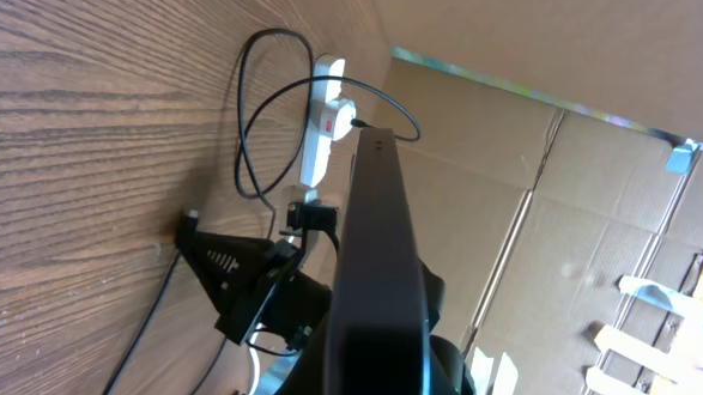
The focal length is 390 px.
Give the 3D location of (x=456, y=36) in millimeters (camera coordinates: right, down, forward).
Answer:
(205, -313, 748)

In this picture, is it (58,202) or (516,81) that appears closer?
(58,202)

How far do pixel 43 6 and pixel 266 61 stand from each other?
230mm

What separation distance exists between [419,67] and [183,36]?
0.813m

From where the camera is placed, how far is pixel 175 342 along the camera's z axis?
42.6 cm

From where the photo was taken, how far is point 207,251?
34.5cm

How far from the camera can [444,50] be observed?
0.852 m

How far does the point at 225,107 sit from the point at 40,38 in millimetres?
176

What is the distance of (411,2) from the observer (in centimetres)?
65.2

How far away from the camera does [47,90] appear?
197 mm

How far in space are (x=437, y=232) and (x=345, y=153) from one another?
0.334 m

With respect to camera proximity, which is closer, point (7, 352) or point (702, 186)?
point (7, 352)

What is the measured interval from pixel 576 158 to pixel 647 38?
0.452 metres

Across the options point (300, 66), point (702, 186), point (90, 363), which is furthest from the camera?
point (702, 186)

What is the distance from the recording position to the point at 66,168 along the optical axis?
22.3 centimetres

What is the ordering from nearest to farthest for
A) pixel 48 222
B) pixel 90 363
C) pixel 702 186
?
pixel 48 222
pixel 90 363
pixel 702 186

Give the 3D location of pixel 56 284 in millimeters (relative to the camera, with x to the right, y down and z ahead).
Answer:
(-187, 55, 245)

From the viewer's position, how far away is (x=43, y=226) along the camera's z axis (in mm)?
222

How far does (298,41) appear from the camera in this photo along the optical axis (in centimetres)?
45.1

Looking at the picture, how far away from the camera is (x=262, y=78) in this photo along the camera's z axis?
0.402 m

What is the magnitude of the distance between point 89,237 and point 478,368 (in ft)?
3.296

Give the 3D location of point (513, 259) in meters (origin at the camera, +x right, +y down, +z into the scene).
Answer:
(0.408, 0.156, 0.983)

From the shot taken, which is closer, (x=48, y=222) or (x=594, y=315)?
(x=48, y=222)
